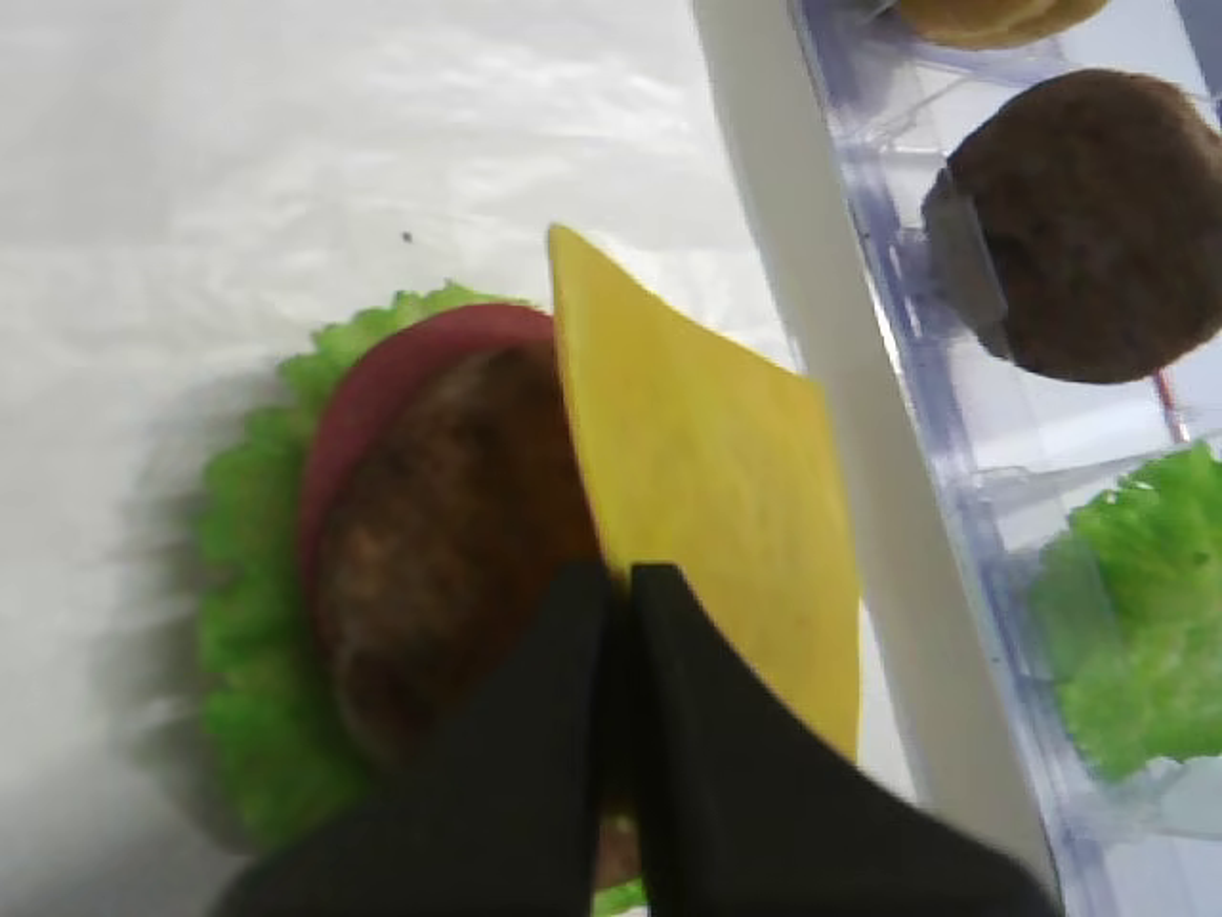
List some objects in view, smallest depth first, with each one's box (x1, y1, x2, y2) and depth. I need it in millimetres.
1. brown burger patty: [317, 342, 640, 886]; 138 mm
2. green lettuce leaf: [197, 283, 643, 917]; 138 mm
3. red tomato slice: [298, 304, 554, 596]; 149 mm
4. clear plastic tray: [0, 0, 787, 917]; 173 mm
5. brown burger patty: [924, 71, 1222, 384]; 271 mm
6. green lettuce leaf: [1029, 445, 1222, 779]; 280 mm
7. clear plastic tray: [792, 0, 1222, 917]; 288 mm

